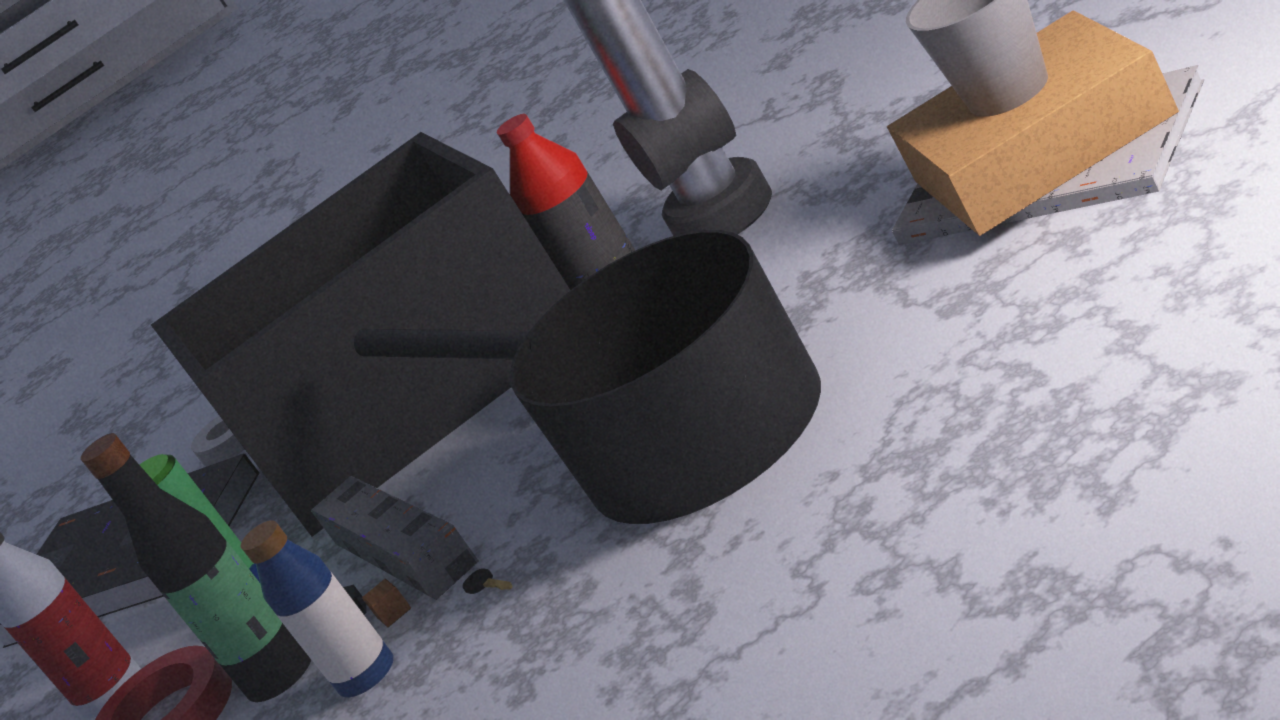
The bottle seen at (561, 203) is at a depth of 1.71 meters.
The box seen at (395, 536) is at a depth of 1.53 meters.
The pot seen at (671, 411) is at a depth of 1.37 meters.
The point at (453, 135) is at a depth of 2.35 meters.
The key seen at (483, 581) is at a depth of 1.48 meters.
